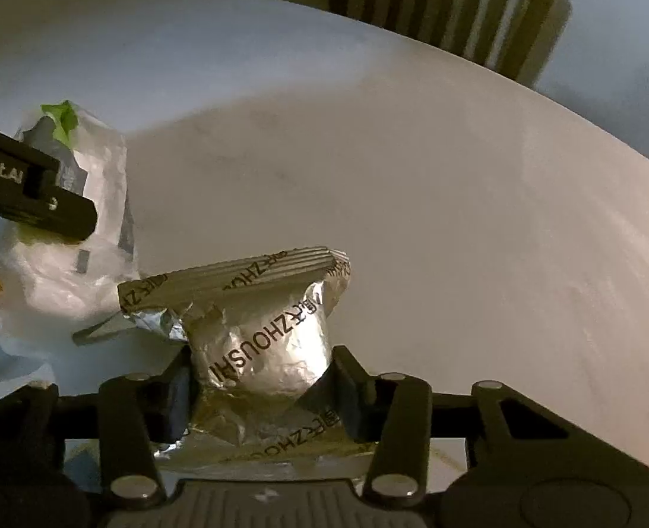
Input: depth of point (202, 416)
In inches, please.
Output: 4.6 inches
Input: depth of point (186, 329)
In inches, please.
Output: 4.8 inches
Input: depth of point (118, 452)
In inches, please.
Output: 2.4 inches
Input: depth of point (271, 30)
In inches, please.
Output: 12.6 inches
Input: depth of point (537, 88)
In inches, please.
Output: 36.6 inches
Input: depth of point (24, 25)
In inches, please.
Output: 11.9 inches
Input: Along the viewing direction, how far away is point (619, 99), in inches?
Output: 33.6 inches
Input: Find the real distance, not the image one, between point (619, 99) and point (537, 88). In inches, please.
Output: 8.8 inches
